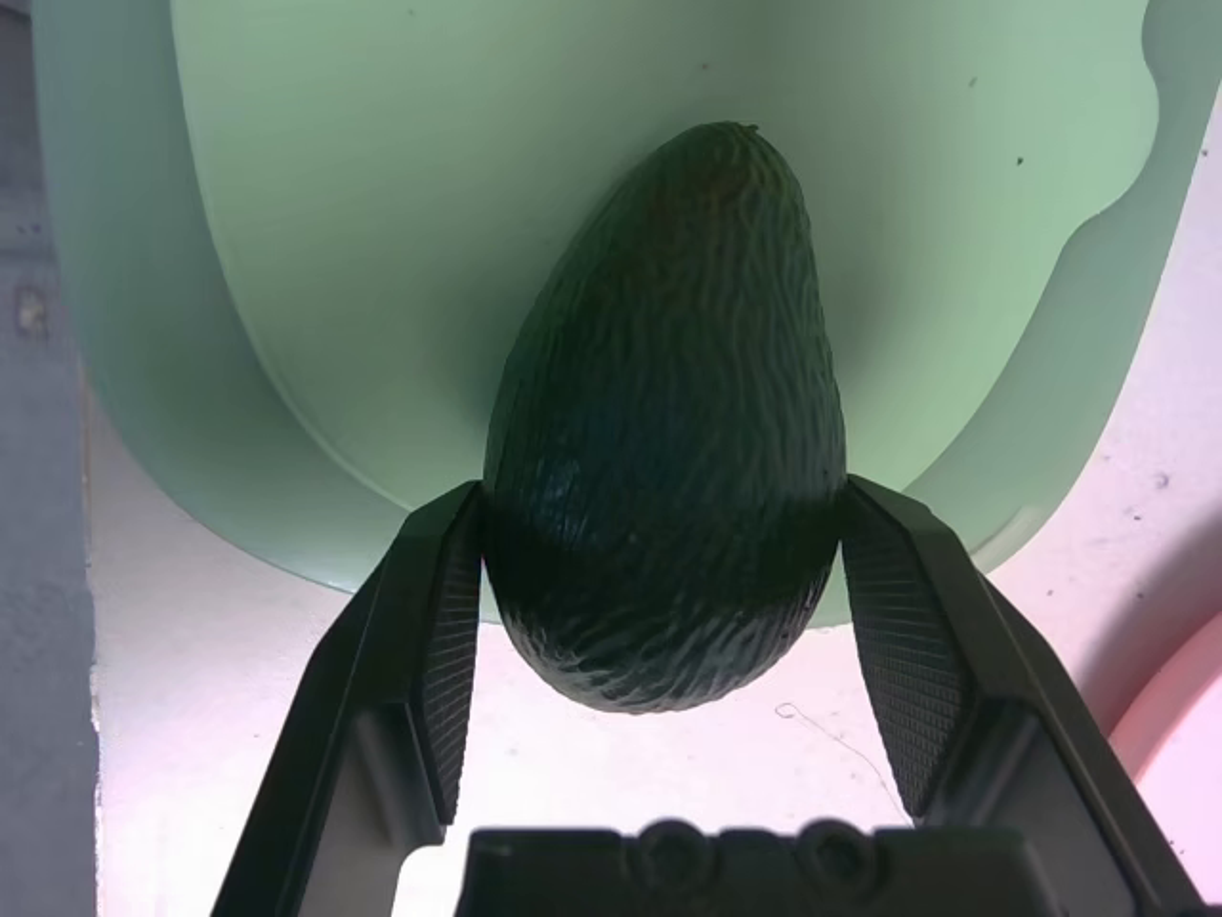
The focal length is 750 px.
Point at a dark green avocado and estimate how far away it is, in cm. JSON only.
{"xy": [663, 467], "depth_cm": 10.0}
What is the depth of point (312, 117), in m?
0.125
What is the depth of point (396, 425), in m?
0.143
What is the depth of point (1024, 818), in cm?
7.7
